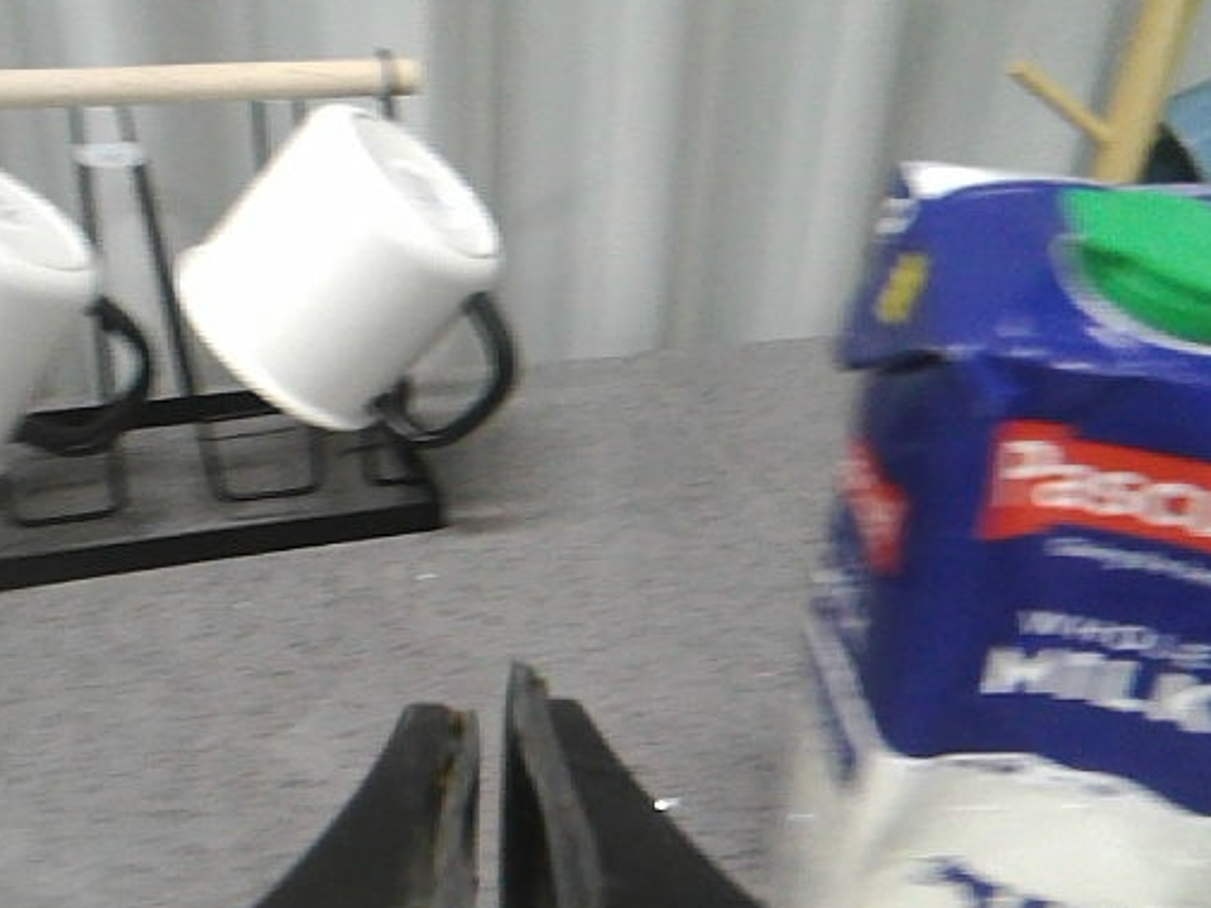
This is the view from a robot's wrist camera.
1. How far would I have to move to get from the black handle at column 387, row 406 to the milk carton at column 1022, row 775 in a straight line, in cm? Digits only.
29.4
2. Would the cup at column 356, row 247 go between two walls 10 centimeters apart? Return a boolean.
false
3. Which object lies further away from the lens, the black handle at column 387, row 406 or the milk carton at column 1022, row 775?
black handle
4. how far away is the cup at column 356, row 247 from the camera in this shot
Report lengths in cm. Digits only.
39.5
